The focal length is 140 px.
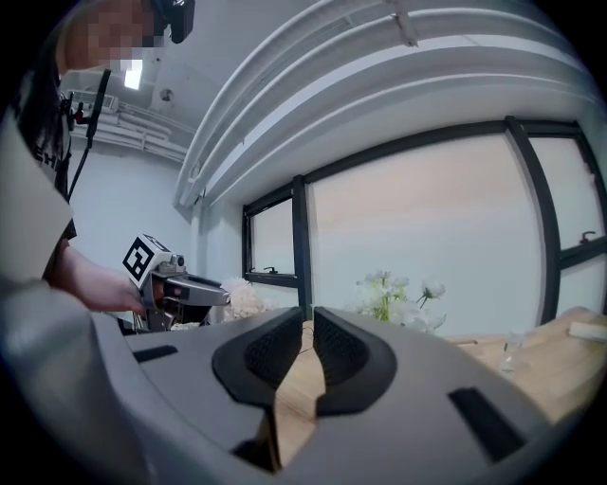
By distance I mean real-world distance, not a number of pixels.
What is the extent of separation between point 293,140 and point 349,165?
435mm

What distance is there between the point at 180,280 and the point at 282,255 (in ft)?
3.826

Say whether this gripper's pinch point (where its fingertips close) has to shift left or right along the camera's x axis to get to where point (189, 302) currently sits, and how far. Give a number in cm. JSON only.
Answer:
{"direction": "left", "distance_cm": 16.1}

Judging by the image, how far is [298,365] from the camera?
36.6cm

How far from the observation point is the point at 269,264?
144.7cm

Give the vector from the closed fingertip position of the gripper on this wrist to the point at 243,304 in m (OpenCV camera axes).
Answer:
(-0.082, 0.039, 0.078)

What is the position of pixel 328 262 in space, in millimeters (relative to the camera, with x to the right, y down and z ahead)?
(170, 170, 1059)

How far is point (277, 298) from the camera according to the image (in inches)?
52.89

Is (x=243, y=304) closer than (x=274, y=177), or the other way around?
(x=243, y=304)

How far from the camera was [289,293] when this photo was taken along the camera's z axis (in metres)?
1.237

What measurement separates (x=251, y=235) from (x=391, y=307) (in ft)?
5.621

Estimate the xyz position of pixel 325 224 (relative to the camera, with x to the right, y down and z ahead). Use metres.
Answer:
(0.153, -0.119, 1.093)

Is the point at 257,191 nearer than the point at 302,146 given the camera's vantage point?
No

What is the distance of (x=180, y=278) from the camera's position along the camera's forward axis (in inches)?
7.47

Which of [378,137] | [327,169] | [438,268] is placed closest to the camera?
[438,268]

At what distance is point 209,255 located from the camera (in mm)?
1851

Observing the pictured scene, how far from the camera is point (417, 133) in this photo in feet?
2.046

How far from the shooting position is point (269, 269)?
4.752ft

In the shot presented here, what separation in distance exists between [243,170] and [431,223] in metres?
1.605

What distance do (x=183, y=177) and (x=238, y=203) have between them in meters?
0.715

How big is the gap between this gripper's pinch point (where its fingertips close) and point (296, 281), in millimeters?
1088

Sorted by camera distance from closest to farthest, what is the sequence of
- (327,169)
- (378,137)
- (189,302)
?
(189,302)
(378,137)
(327,169)

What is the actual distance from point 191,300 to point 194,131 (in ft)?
9.103

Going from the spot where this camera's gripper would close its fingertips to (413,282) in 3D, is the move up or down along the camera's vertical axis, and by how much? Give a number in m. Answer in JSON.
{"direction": "down", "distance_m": 0.191}

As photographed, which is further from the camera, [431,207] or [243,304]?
[431,207]

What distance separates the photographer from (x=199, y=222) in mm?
1796

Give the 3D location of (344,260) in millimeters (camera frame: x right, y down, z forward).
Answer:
(272, 138, 978)
